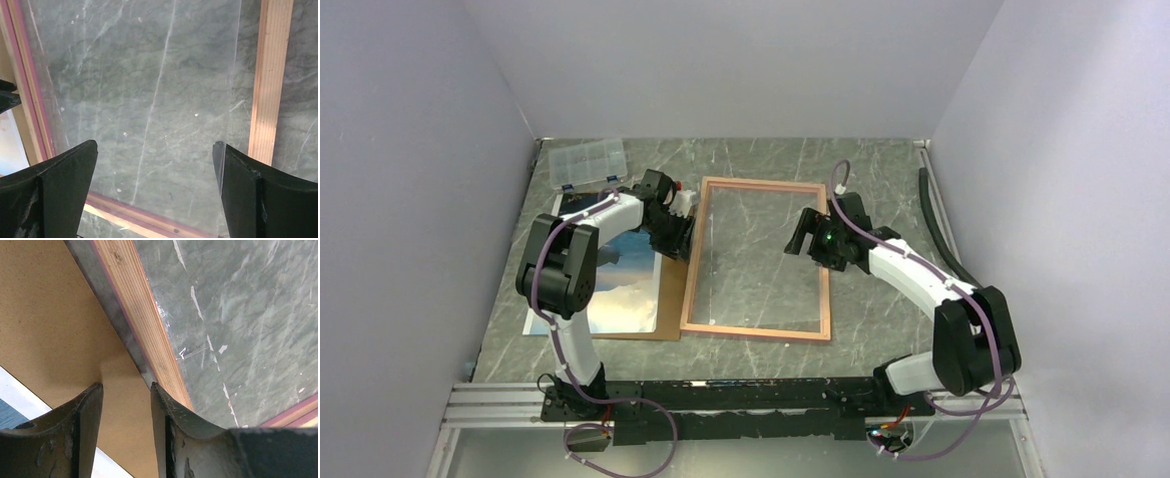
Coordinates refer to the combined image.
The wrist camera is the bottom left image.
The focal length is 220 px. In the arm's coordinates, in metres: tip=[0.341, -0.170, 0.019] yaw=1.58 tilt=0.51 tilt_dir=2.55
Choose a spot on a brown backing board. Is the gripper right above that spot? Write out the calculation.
Brown backing board: at (14, 305)
Going straight down, the gripper lands at: (122, 379)
Gap right in the picture ≈ -0.058 m
Gap up in the picture ≈ 0.058 m
Picture right, in the arm's axes = (cos(yaw), sin(yaw)) = (cos(1.58), sin(1.58)) = (-0.009, 1.000)
Picture up, in the arm's axes = (-sin(yaw), cos(yaw)) = (-1.000, -0.009)
Move = gap right * picture right + gap up * picture up = -0.058 * (-0.009, 1.000) + 0.058 * (-1.000, -0.009) = (-0.057, -0.059) m
New position = tip + move = (0.341, -0.170) + (-0.057, -0.059) = (0.284, -0.229) m
Length of the move = sqrt((-0.057)^2 + (-0.059)^2) = 0.082 m
Lined up (within 0.02 m)? 0.082 >= 0.02, so no
